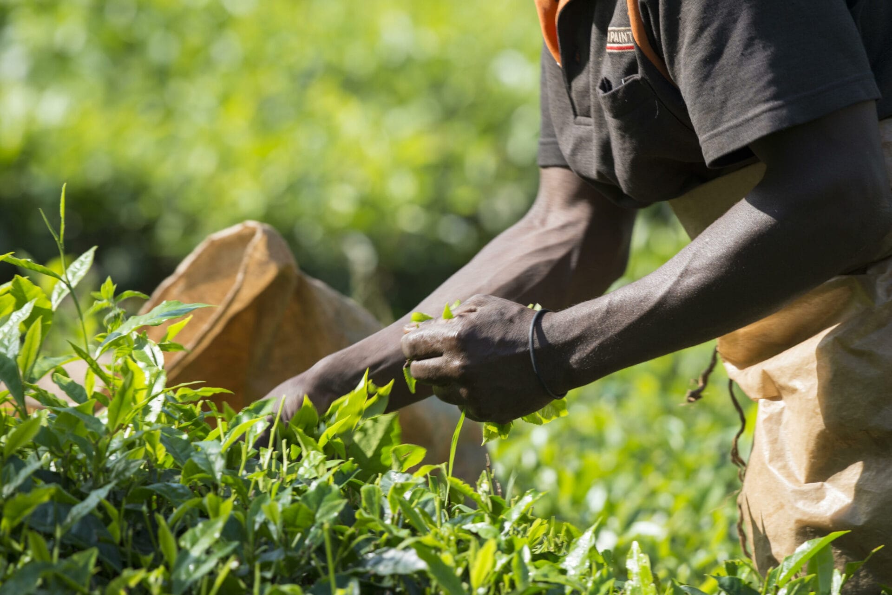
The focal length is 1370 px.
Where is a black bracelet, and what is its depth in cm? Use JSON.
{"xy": [534, 355], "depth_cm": 116.2}
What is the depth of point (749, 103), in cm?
108.5
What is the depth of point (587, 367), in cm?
116.1
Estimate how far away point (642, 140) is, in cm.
121.9
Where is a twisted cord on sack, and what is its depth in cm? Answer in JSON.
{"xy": [734, 442], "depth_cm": 139.2}
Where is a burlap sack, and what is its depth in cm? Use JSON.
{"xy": [280, 333], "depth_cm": 177.0}
